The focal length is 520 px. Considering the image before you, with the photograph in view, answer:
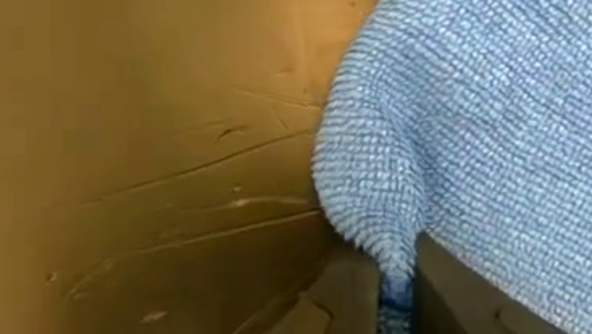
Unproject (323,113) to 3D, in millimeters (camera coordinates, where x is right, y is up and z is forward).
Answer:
(6, 11, 109)

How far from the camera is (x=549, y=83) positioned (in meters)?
0.105

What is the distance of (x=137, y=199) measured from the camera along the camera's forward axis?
4.53 inches

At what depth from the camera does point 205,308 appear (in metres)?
0.113

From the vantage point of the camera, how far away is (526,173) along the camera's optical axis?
4.11 inches

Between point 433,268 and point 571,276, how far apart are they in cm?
4.1

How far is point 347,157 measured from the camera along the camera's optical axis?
103 mm

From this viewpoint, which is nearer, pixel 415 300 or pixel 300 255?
pixel 415 300

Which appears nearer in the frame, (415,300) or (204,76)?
(415,300)

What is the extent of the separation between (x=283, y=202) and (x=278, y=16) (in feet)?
0.136

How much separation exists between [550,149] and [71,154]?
0.333 ft

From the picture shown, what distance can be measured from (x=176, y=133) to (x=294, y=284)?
0.042 meters

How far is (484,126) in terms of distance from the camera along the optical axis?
0.342 ft

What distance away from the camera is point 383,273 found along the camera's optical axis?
0.091m

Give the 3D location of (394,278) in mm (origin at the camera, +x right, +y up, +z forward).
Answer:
(18, -20, 92)

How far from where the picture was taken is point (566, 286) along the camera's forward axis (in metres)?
0.105

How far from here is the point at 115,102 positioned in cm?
11.7

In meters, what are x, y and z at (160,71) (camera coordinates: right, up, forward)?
(-0.029, 0.021, 0.117)
